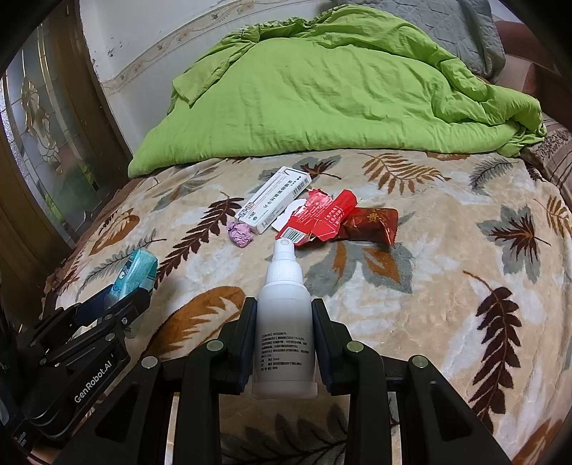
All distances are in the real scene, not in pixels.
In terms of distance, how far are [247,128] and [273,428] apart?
1.735 ft

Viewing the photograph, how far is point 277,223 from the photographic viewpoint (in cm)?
27.3

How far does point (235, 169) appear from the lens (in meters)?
0.440

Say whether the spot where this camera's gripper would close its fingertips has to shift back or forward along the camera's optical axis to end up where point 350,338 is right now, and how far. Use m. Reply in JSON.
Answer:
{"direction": "back", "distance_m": 0.044}

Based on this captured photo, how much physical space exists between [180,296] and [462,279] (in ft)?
0.982

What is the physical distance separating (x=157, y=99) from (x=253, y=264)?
1083mm

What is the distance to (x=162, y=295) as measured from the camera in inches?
9.19

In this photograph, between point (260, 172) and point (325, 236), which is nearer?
point (325, 236)

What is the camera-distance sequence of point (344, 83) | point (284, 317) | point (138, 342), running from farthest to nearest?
point (344, 83), point (138, 342), point (284, 317)

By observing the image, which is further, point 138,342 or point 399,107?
point 399,107

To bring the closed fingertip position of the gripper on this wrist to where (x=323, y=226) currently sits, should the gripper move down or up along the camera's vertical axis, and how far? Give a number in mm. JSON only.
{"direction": "up", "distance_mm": 56}

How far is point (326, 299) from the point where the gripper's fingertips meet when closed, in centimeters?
7.2

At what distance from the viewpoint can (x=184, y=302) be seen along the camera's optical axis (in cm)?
22.1

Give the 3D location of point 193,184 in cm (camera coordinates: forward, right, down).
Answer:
(43.0, -19.0, -13.5)

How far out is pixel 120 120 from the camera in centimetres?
77.8

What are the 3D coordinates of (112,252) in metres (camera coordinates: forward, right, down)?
(0.344, -0.342, 0.010)

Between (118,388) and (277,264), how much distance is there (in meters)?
0.104

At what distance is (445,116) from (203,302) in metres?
0.622

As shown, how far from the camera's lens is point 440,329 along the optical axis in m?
0.135

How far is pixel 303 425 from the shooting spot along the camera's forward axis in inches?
4.47

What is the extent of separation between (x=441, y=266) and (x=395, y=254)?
5.1 cm

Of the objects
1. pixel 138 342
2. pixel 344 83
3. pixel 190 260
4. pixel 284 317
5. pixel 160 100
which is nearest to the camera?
pixel 284 317

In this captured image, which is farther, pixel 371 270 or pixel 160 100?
pixel 160 100

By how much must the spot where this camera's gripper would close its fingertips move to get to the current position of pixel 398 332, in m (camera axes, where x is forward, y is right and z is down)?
(0.018, 0.090, 0.031)

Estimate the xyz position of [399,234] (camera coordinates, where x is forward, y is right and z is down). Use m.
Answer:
(0.216, 0.129, -0.014)

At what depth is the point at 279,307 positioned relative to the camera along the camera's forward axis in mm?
104

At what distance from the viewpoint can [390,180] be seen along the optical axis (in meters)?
0.295
